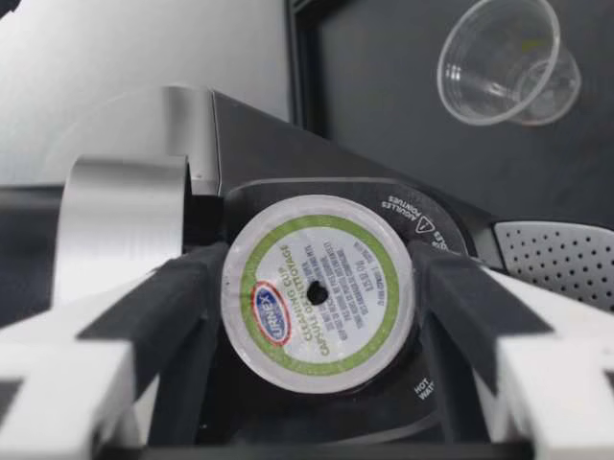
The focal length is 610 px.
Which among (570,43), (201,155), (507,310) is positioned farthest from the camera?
(570,43)

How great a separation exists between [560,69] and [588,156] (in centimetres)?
6.9

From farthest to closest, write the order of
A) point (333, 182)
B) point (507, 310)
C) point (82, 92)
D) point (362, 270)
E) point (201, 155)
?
point (82, 92) → point (201, 155) → point (333, 182) → point (362, 270) → point (507, 310)

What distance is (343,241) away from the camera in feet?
0.451

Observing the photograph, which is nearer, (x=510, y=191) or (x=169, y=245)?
(x=169, y=245)

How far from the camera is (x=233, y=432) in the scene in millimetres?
192

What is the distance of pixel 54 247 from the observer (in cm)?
15.7

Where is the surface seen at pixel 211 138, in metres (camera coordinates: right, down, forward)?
(-0.051, -0.039, 0.273)

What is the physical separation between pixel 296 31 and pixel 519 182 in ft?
1.064

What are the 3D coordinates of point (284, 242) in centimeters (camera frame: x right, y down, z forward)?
(-0.9, 0.4, 13.8)

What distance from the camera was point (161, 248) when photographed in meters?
0.158

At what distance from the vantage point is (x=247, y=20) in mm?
625

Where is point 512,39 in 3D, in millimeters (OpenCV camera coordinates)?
(135, -135, 441)

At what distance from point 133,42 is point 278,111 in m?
0.160

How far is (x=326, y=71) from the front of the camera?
0.623 metres

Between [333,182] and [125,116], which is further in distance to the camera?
[125,116]

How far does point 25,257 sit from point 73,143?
0.552ft

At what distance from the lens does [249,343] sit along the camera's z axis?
13.5cm

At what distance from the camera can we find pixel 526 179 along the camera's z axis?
0.442m

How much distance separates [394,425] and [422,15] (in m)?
0.430

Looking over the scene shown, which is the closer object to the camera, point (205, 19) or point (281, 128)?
point (281, 128)

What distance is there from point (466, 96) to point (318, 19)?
0.271 meters

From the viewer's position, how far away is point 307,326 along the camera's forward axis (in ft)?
0.444
